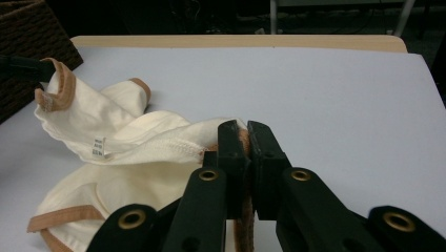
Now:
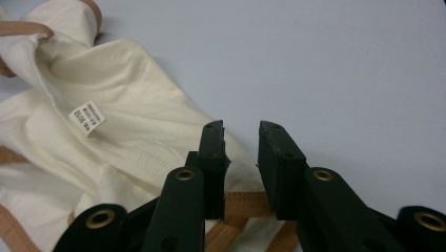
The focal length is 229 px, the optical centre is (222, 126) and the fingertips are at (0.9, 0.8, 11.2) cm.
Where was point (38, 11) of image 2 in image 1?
[105, 91]
